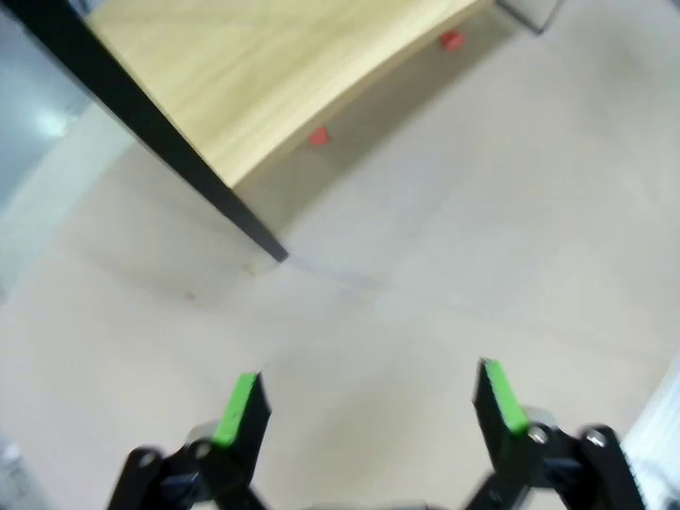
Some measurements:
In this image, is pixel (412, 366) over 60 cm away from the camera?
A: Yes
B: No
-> B: No
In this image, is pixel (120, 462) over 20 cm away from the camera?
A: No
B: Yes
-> B: Yes
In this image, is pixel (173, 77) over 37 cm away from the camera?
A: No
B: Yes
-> A: No
